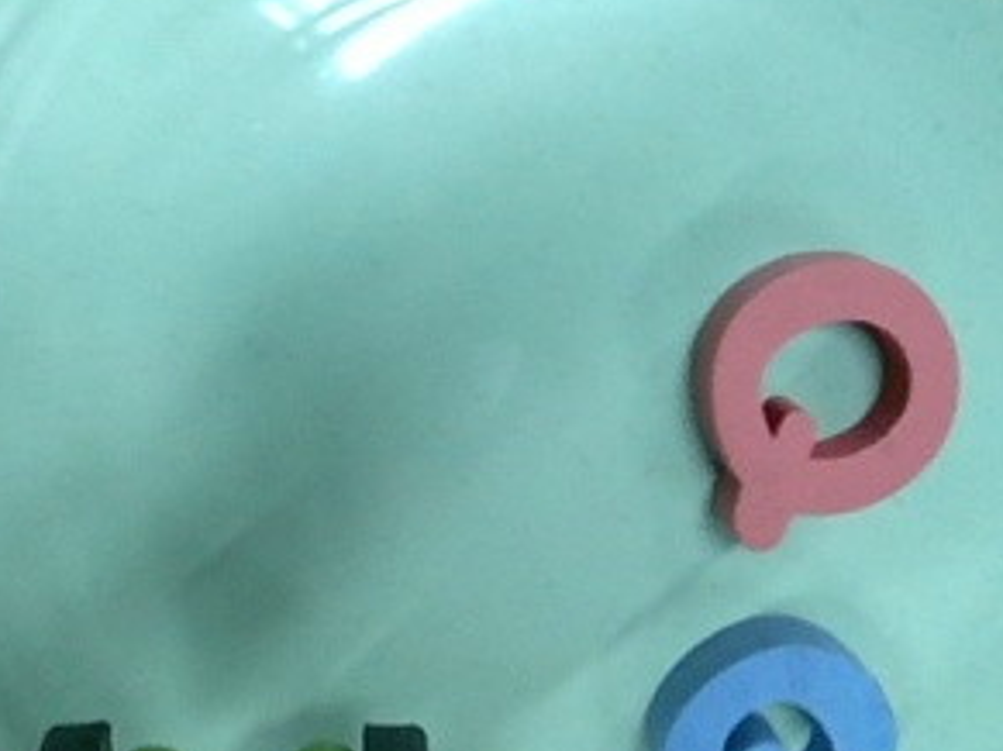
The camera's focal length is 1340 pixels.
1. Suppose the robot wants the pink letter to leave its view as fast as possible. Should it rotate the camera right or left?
Left.
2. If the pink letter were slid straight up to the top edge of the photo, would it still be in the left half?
No.
